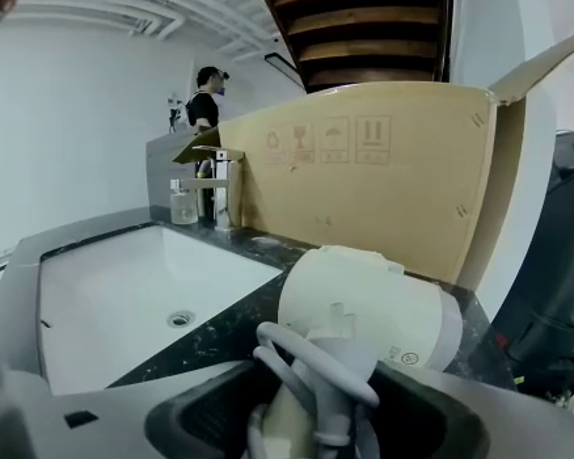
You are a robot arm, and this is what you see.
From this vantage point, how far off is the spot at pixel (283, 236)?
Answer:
About 423 mm.
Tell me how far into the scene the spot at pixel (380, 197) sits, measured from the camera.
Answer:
Depth: 276 mm.
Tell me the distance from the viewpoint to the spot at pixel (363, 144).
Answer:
It's roughly 272 mm from the lens.
